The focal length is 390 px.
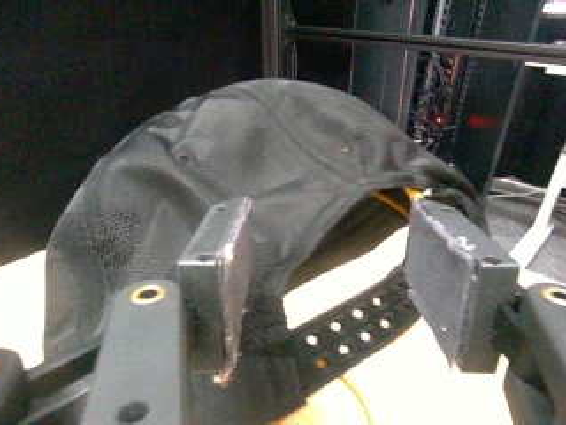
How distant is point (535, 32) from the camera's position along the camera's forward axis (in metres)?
1.264

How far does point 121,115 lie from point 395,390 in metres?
1.226

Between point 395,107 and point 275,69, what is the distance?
476 millimetres

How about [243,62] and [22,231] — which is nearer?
[22,231]

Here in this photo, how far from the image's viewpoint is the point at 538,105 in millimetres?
1830

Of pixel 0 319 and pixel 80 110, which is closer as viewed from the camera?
pixel 0 319

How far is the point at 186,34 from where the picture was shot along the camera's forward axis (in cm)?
131.2

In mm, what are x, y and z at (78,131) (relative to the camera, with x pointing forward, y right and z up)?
(1191, -629, 248)

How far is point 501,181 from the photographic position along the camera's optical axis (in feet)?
6.749

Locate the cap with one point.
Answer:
[271,177]

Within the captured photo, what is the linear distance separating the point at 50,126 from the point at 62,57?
0.654ft

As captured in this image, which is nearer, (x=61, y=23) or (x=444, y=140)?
(x=61, y=23)

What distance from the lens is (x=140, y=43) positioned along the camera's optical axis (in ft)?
4.001

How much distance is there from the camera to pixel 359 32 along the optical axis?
3.926 ft

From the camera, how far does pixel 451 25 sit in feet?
6.028

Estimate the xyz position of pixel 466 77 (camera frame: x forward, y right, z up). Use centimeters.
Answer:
(187.1, 90.6, 66.9)

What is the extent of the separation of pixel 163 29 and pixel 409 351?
125.7cm

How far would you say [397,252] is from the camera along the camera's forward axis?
49.8 cm
